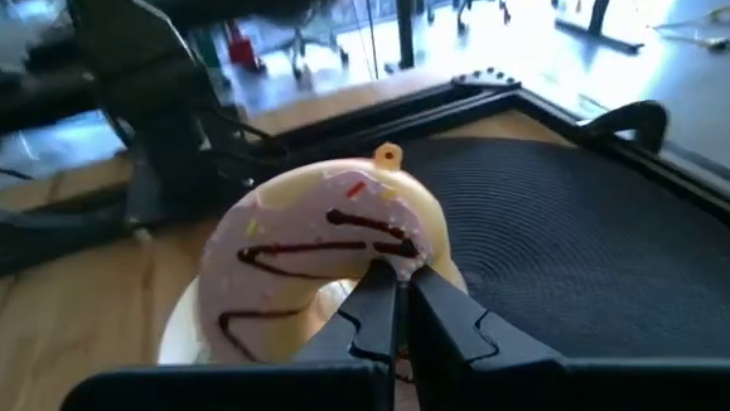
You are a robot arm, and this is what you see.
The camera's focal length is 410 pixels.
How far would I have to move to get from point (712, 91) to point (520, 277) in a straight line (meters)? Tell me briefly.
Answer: I get 2.620 metres.
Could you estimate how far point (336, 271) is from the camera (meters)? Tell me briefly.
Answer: 0.114 metres, roughly.
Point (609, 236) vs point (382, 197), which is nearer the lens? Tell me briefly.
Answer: I'd say point (382, 197).
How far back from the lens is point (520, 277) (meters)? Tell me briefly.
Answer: Roughly 0.290 metres.
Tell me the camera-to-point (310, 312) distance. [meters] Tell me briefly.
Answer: I'd say 0.127 metres.
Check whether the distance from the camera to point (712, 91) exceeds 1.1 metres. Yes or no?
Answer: yes
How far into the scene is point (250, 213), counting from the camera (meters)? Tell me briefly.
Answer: 0.115 metres.
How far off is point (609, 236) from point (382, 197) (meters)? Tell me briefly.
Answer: ~0.271 metres
